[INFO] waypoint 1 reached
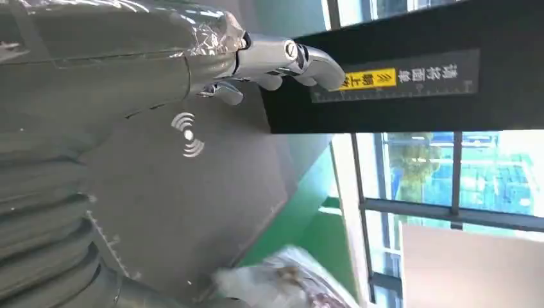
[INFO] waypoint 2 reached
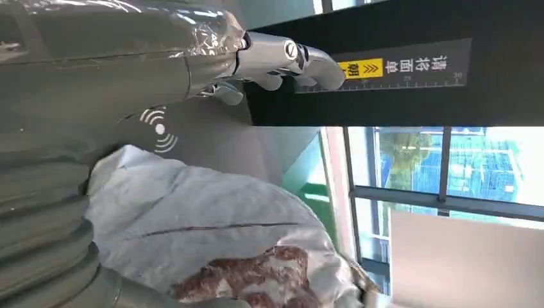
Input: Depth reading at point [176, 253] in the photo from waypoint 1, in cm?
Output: about 31.6 cm
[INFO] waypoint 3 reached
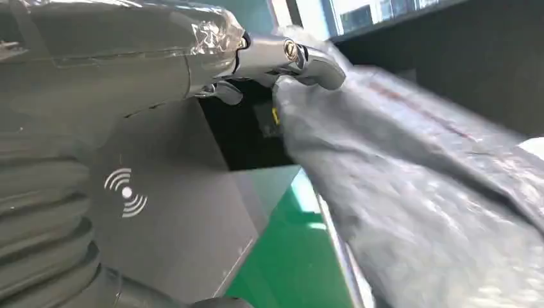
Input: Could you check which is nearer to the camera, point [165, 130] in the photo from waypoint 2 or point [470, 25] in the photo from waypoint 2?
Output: point [470, 25] in the photo from waypoint 2
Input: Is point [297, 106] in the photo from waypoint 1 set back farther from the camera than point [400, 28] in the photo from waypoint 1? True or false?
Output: true
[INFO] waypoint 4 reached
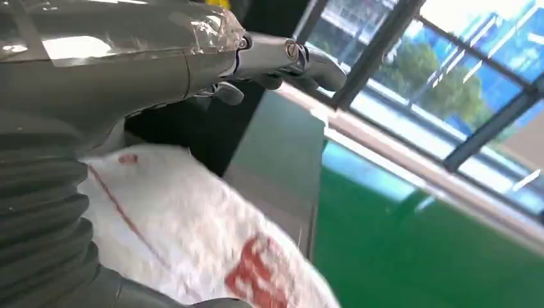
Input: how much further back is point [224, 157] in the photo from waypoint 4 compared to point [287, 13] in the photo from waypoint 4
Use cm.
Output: about 10.7 cm
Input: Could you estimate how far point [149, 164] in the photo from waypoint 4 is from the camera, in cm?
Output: about 28.6 cm
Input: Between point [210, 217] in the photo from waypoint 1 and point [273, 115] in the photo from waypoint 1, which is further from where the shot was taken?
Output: point [273, 115] in the photo from waypoint 1
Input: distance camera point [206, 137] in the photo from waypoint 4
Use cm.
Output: about 32.8 cm
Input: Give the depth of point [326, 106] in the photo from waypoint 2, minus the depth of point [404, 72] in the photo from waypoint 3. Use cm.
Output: 9.9 cm
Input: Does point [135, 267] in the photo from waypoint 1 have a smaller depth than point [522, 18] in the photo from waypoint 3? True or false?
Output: false
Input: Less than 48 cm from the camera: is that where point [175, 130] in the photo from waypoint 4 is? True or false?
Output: true
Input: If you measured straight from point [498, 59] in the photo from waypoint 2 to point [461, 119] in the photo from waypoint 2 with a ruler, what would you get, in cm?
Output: about 6.5 cm
